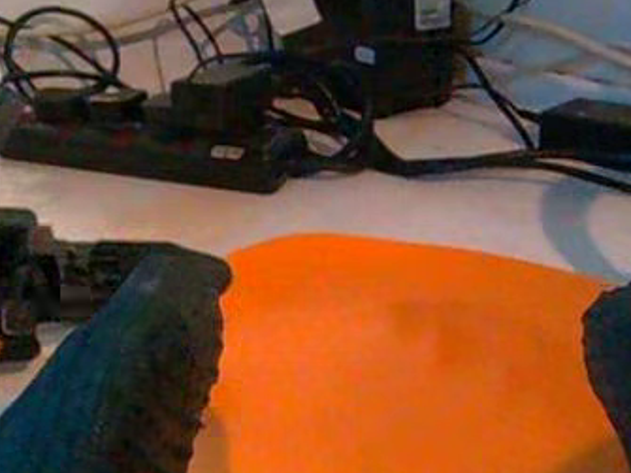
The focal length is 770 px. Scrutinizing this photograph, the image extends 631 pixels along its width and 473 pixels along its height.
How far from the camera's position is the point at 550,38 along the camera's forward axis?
609mm

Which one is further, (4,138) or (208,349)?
(4,138)

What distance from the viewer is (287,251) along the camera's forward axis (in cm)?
38.6

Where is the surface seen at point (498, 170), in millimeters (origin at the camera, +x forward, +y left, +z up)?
(530, -130, 47)

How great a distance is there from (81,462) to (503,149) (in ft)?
1.760

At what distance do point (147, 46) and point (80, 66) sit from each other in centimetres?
7.1

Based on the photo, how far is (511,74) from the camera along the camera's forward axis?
647 mm

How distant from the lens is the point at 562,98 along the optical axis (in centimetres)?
60.1

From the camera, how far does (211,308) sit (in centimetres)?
9.7

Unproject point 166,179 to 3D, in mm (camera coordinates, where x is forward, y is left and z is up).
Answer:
(557, 107, 41)

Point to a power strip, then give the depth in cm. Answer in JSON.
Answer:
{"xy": [136, 146], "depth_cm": 55.9}

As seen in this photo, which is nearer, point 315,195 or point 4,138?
point 4,138

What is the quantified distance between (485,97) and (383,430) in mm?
455

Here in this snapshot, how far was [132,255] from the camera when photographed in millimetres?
335

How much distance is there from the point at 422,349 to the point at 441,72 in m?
0.406

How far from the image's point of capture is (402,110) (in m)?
0.660

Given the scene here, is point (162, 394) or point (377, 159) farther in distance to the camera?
point (377, 159)

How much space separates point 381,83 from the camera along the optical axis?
644 mm
